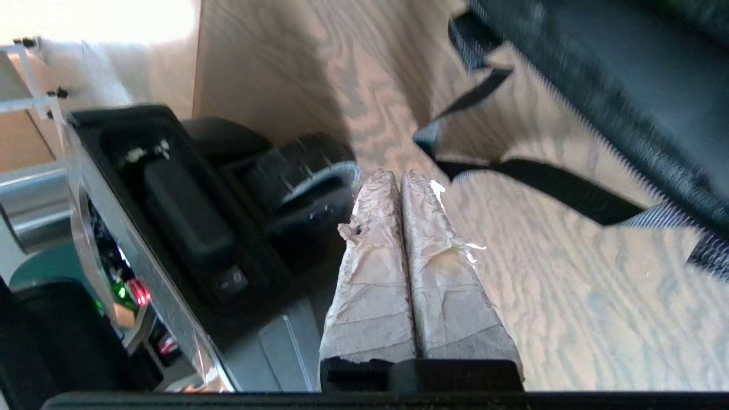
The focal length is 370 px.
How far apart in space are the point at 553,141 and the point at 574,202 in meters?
0.050

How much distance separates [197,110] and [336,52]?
433mm

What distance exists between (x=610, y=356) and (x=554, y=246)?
10.8 cm

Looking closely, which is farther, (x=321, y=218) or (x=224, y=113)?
(x=224, y=113)

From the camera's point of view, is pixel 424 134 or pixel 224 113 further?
pixel 224 113

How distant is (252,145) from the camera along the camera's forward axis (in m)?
0.448

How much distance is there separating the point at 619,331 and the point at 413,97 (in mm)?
277

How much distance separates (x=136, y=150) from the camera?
0.322 metres

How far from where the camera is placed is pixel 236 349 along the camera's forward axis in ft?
0.860

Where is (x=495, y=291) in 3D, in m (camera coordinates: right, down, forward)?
(0.134, 0.088, 0.379)

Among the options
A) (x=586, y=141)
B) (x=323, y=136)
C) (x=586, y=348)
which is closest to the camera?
(x=586, y=141)

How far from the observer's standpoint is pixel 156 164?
31.0 cm

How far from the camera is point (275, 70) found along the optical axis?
50.6 cm

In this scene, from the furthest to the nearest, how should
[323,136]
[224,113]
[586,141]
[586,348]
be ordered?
[224,113]
[323,136]
[586,348]
[586,141]

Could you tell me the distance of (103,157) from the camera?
0.299 metres

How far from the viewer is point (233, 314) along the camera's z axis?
0.905ft

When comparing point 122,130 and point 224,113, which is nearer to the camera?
point 122,130

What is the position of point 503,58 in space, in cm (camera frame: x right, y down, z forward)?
(11.0, -11.8, 29.2)

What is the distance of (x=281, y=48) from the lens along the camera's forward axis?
1.589 ft

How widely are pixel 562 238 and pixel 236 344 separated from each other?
0.274m

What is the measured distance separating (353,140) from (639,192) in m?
0.290

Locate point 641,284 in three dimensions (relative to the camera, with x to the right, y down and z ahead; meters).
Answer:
(0.212, 0.060, 0.279)

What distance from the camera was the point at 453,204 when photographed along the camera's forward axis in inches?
14.89
